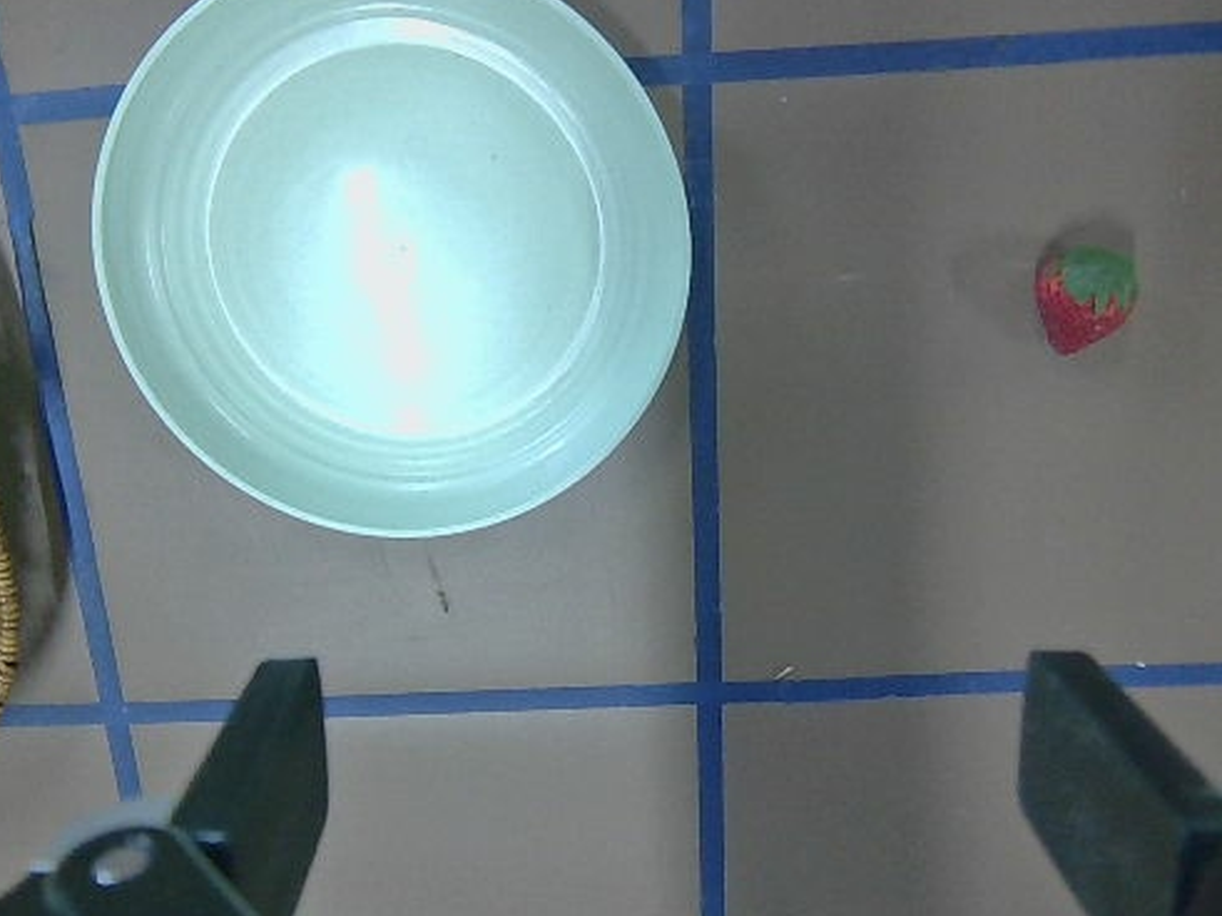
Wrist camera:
Operator: The strawberry width (centimetres)? Return JSON.
Robot: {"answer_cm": 3.0}
Operator: Tell me the distance from the viewpoint to the strawberry. Give it in centimetres. Return JSON.
Robot: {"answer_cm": 38.0}
